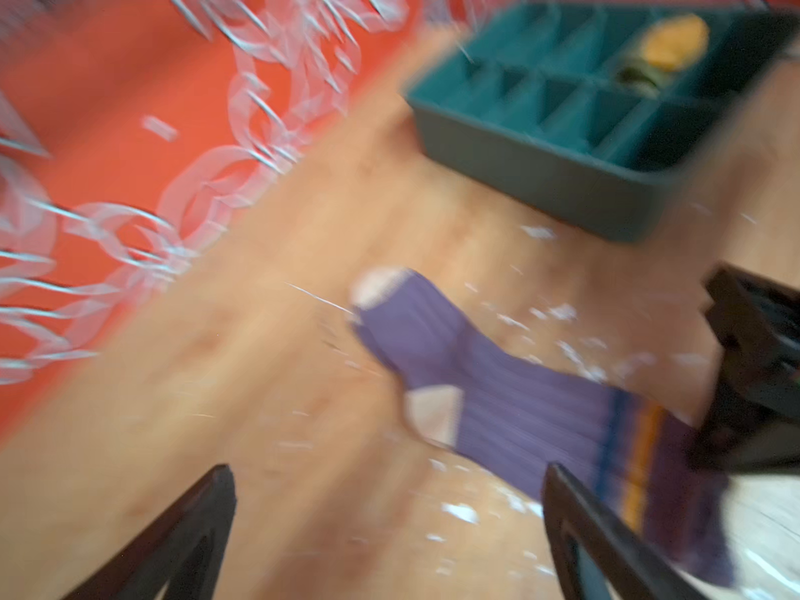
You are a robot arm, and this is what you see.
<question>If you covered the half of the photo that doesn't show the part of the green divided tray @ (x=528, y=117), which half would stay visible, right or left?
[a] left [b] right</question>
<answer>[b]</answer>
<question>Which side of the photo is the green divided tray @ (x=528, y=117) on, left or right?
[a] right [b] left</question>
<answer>[a]</answer>
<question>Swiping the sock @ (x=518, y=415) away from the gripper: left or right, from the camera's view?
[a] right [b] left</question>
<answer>[a]</answer>
